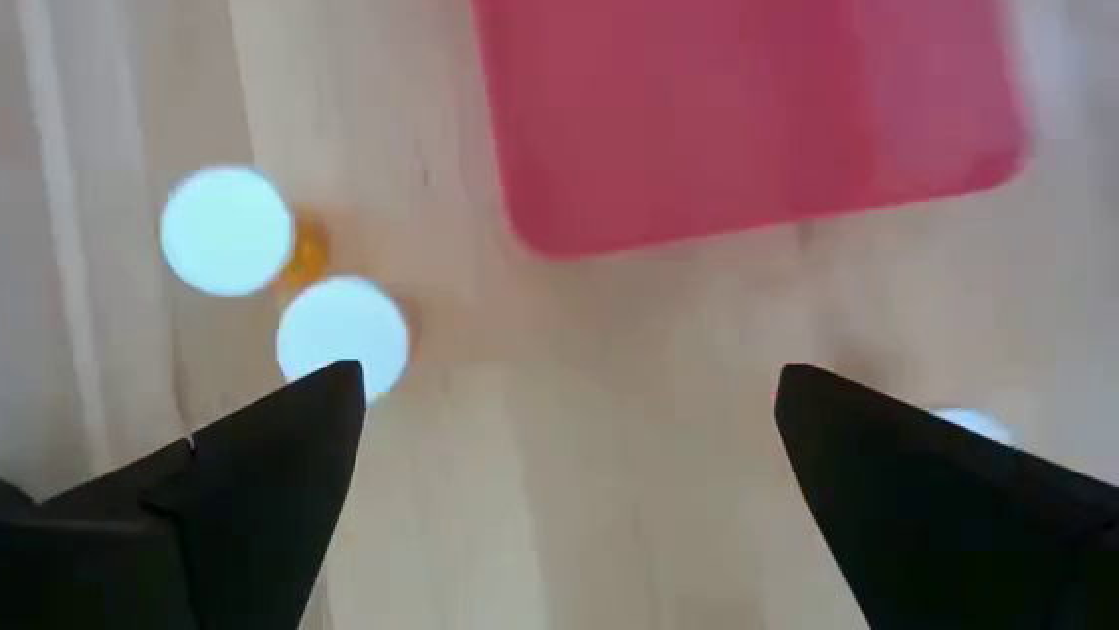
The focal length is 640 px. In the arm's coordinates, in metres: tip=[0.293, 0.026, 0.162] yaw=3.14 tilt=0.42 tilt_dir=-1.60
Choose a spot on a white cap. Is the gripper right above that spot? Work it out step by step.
White cap: at (341, 323)
Going straight down, the gripper lands at: (511, 351)
Error right in the picture ≈ -0.059 m
Error up in the picture ≈ 0.012 m
Picture right, in the arm's axes = (cos(yaw), sin(yaw)) = (cos(3.14), sin(3.14)) = (-1.000, 0.002)
Picture up, in the arm's axes = (-sin(yaw), cos(yaw)) = (-0.002, -1.000)
Move = error right × picture right + error up × picture up = -0.059 × (-1.000, 0.002) + 0.012 × (-0.002, -1.000) = (0.059, -0.012) m
Goal = tip + move = (0.293, 0.026) + (0.059, -0.012) = (0.352, 0.014) m
Distance to move = √(0.059² + (-0.012)²) = 0.060 m
Lined up (within 0.02 m)? 0.060 ≥ 0.02, so no
